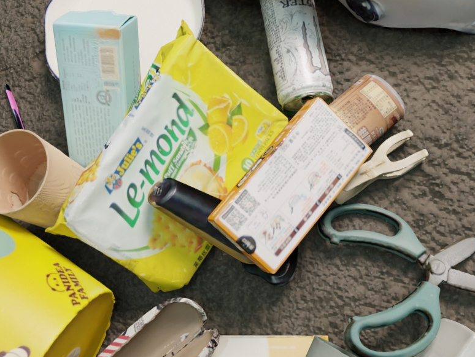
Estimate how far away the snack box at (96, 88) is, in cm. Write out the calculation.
Edges: (76, 11), (85, 166)
Real span: about 16.7 cm
Apparent span = sqrt((85 - 76)^2 + (166 - 11)^2) = 155 px
Focal length: about 560 px
Depth = focal length * real span / apparent span = 560 * 16.7 / 155 = 60.3 cm
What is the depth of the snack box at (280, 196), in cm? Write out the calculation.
Edges: (346, 124), (239, 249)
Real span: about 15.2 cm
Apparent span = sqrt((346 - 239)^2 + (249 - 124)^2) = 165 px
Depth = focal length * real span / apparent span = 560 * 15.2 / 165 = 51.6 cm
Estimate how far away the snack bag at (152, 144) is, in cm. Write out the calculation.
Edges: (233, 71), (116, 262)
Real span: about 22.9 cm
Apparent span = sqrt((233 - 116)^2 + (262 - 71)^2) = 224 px
Depth = focal length * real span / apparent span = 560 * 22.9 / 224 = 57.2 cm
